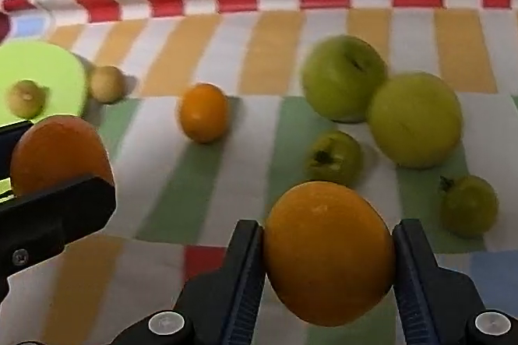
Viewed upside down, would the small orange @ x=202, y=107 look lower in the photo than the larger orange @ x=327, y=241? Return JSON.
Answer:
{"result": "yes"}
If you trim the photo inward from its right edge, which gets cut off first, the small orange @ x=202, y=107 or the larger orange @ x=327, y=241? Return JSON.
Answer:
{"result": "the larger orange"}
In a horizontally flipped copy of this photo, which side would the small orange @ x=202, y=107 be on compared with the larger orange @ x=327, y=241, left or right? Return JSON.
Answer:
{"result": "right"}
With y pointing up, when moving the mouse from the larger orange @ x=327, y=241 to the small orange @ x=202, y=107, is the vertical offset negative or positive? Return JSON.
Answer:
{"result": "positive"}
